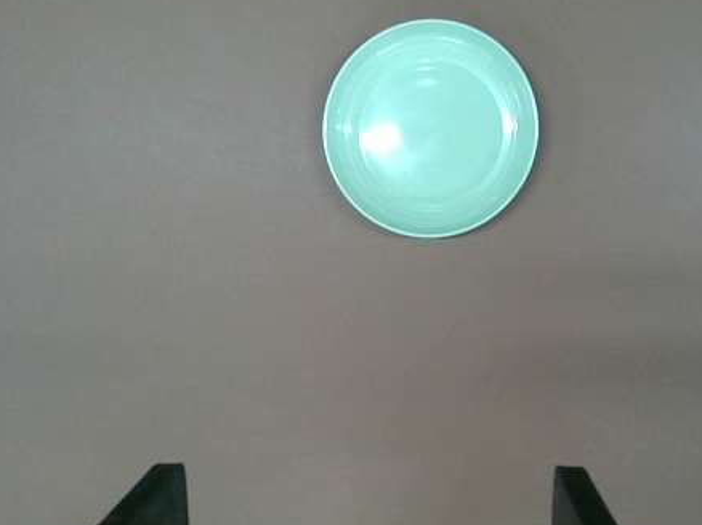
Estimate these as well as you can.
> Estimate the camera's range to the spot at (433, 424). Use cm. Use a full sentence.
From the viewpoint of this photo, the spot at (433, 424) is 62.8 centimetres away.
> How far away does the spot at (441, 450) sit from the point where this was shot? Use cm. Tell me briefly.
The depth of the spot at (441, 450) is 63.0 centimetres.
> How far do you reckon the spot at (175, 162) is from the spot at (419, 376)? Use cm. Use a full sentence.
A straight line from the spot at (175, 162) to the spot at (419, 376) would be 32.6 centimetres long.
